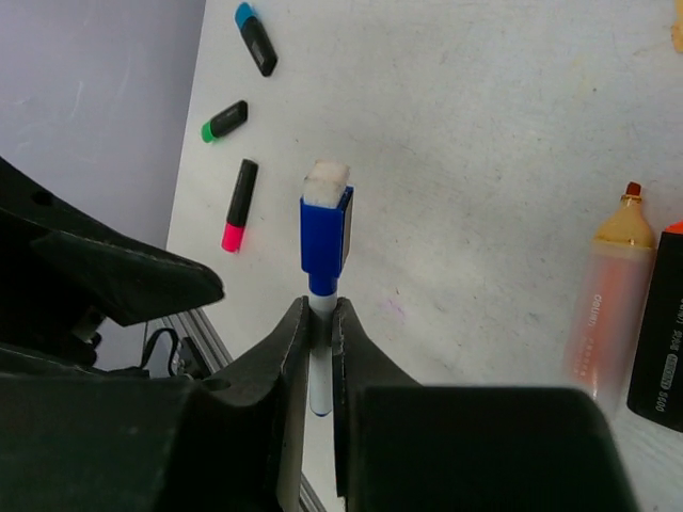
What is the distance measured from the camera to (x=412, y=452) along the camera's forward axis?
0.103ft

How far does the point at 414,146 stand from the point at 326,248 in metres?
0.186

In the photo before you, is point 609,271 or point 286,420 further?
point 609,271

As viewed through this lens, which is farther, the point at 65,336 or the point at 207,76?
the point at 207,76

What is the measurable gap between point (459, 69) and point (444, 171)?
0.061 metres

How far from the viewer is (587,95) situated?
192 mm

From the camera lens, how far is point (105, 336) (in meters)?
0.778

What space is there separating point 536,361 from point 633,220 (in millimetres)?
81

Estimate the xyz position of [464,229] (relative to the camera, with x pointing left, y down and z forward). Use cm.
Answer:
(-7.2, -1.9, 24.4)

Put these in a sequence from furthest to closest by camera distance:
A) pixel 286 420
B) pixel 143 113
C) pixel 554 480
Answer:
pixel 143 113
pixel 286 420
pixel 554 480

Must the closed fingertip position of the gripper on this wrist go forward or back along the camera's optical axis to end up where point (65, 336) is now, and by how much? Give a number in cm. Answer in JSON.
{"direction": "forward", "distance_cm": 2.7}

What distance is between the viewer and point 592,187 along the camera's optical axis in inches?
7.47

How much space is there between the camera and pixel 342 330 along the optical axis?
11.2cm

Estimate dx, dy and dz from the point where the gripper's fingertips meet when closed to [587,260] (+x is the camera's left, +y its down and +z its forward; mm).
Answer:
(-115, -17, 34)

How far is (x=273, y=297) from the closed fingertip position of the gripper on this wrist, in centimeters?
28.1

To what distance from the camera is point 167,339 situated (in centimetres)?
71.4

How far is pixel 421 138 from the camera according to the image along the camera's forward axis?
0.893 ft

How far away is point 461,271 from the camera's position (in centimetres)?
24.6

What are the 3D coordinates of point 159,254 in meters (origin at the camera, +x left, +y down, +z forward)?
(0.069, -0.003, 0.157)

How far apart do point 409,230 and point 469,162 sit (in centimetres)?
5.9

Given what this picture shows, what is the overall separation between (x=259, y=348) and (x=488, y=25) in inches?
9.07

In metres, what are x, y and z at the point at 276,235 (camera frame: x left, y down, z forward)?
(0.065, -0.027, 0.419)

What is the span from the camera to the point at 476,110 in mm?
240

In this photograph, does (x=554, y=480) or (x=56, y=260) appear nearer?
(x=554, y=480)

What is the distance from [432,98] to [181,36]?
0.546 m

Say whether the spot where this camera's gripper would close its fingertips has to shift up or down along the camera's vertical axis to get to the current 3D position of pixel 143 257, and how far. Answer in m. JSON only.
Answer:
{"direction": "up", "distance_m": 0.018}

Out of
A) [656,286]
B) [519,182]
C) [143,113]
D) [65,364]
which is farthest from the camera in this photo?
[143,113]
